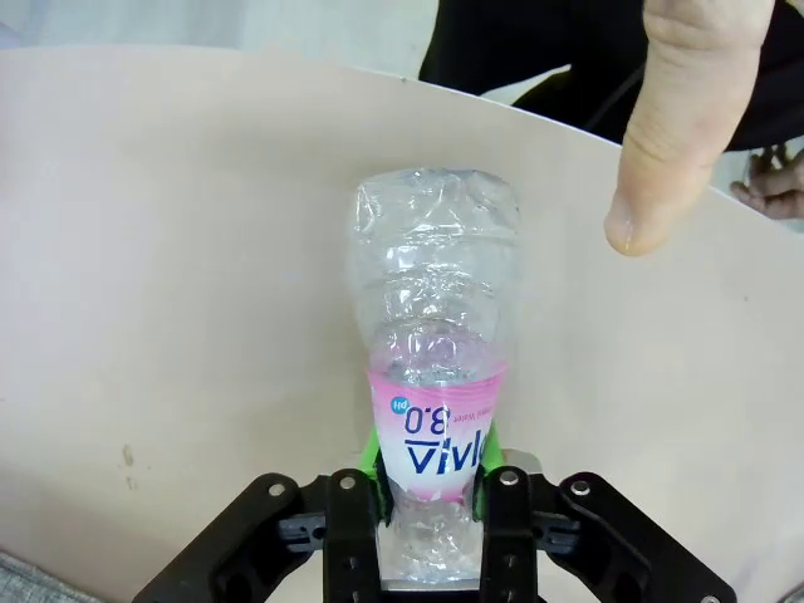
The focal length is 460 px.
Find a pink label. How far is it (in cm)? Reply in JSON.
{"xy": [431, 427], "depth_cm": 11.0}
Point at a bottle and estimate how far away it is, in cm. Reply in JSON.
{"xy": [434, 251], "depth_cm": 11.5}
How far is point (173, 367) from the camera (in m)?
0.16
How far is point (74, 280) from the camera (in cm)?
15.0
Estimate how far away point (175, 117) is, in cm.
14.7
